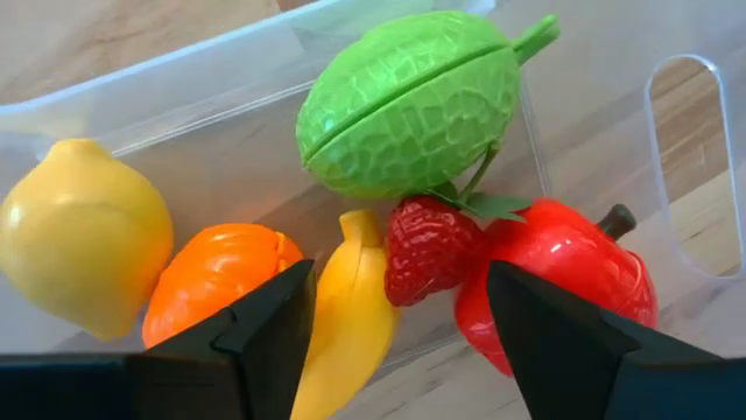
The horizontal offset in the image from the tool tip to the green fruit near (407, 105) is 0.2 cm to the left.
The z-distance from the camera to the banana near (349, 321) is 12.1 cm.
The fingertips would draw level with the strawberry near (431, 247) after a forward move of 0.6 cm.
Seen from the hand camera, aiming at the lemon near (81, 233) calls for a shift up.
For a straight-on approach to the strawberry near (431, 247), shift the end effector 0.7 cm to the right and 0.7 cm up.
